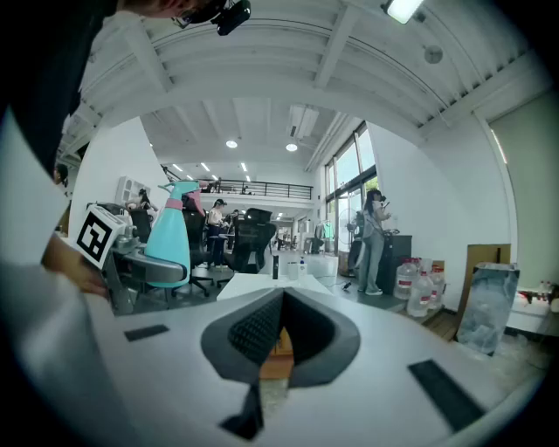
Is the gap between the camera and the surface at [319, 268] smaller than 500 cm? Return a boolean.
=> True
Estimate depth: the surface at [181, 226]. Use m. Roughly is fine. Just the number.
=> 0.19
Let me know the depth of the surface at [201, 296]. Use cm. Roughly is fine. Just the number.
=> 133
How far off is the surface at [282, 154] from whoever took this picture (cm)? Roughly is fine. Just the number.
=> 608
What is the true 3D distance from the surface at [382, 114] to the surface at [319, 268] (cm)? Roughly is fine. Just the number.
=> 349
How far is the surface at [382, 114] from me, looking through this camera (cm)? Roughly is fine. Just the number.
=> 126
